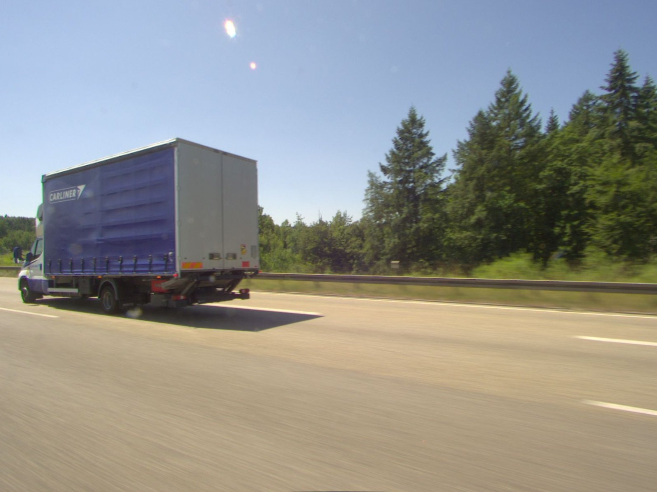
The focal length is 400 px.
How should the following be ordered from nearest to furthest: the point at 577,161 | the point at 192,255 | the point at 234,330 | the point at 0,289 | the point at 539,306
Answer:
the point at 234,330, the point at 192,255, the point at 539,306, the point at 0,289, the point at 577,161

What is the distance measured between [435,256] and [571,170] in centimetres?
1769

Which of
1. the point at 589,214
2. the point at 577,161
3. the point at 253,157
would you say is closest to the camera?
the point at 253,157

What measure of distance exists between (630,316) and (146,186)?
1248 cm

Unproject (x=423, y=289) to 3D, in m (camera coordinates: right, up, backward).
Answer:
(3.49, -1.54, -14.63)

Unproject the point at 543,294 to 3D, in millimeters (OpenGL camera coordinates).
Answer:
(6919, -1495, -12780)

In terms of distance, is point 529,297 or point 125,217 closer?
point 125,217

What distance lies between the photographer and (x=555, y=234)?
4783cm

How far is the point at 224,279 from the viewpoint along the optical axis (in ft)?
28.5

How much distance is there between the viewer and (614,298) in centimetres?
1144

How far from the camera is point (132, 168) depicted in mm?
9947

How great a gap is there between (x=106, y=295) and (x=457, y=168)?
4473 centimetres

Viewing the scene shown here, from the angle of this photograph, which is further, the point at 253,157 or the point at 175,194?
the point at 253,157

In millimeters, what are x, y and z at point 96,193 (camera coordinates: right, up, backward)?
(-6147, 1344, -10833)

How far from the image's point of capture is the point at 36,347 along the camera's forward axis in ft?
21.5

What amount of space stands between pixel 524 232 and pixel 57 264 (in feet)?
164

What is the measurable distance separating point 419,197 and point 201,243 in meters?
47.0

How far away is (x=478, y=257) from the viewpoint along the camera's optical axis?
4742 centimetres

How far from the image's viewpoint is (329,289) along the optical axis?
646 inches

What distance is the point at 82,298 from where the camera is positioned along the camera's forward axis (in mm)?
14120

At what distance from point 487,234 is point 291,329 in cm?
4084

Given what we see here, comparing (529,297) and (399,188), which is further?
(399,188)

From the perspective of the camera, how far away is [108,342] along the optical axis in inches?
274
